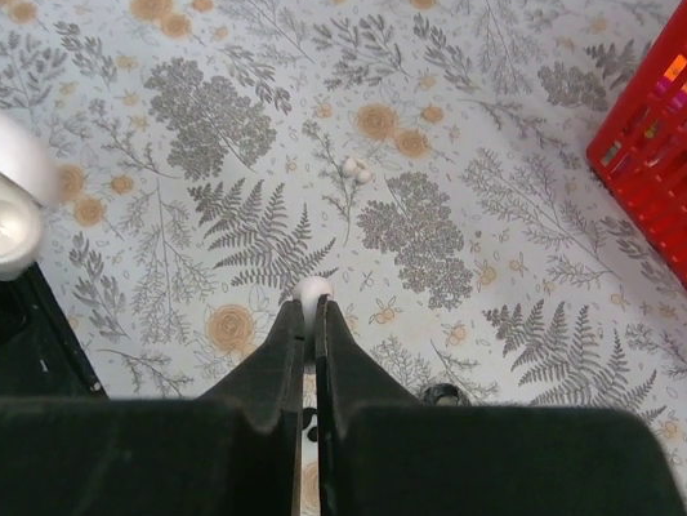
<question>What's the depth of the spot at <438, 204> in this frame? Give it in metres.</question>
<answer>It's roughly 0.466 metres from the lens.</answer>
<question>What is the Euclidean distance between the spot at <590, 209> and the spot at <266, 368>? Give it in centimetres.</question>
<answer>About 44.9 centimetres.</answer>
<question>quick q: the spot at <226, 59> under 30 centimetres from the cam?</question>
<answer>No.</answer>
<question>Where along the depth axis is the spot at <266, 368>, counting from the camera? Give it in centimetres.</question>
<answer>Roughly 9.3 centimetres from the viewpoint.</answer>
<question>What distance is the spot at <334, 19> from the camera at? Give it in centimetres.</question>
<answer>52.6 centimetres.</answer>
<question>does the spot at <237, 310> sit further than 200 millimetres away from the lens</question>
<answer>Yes.</answer>
